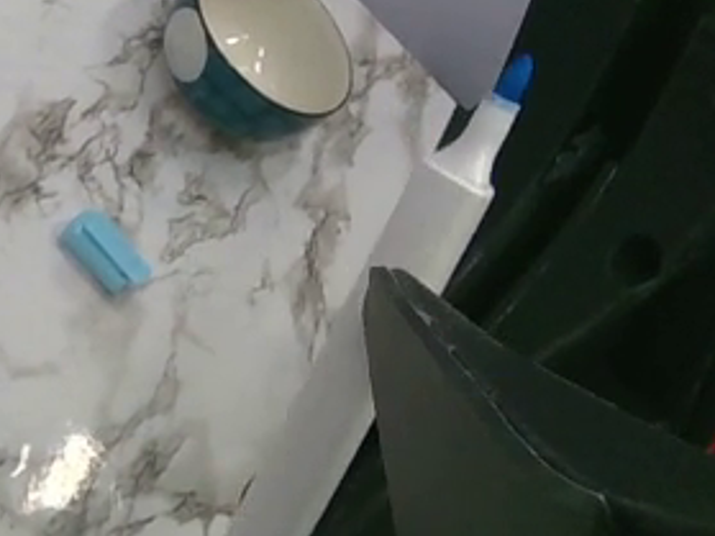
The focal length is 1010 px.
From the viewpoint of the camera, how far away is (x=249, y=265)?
564 millimetres

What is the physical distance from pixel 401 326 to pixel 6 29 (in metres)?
0.447

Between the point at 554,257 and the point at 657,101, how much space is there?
0.118ft

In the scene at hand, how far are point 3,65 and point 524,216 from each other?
38.8cm

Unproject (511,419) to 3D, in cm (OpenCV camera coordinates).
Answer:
(1.3, 1.3, 9.2)

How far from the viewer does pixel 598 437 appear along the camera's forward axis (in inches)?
3.46

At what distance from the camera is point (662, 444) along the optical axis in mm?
89

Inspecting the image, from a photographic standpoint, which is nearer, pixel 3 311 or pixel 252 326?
pixel 3 311

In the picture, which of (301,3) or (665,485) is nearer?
(665,485)

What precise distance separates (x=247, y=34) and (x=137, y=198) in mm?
137

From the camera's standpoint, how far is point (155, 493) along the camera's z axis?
460 millimetres

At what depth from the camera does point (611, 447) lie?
0.086m

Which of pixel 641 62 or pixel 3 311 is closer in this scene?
pixel 641 62

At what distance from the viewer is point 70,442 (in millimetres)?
440

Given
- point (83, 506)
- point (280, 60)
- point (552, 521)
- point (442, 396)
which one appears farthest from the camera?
point (280, 60)

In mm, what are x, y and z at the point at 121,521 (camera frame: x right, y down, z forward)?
(-104, 111, 442)

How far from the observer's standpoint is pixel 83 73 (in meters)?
0.534

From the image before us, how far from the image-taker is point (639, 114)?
0.192 meters

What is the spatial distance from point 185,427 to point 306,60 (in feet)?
0.782

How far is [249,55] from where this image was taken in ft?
1.968

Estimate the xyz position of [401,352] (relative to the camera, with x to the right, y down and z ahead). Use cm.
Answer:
(0.5, 1.0, 12.8)

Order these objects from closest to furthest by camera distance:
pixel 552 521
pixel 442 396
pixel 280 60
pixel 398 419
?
pixel 552 521 → pixel 442 396 → pixel 398 419 → pixel 280 60

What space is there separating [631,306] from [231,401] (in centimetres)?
36.0
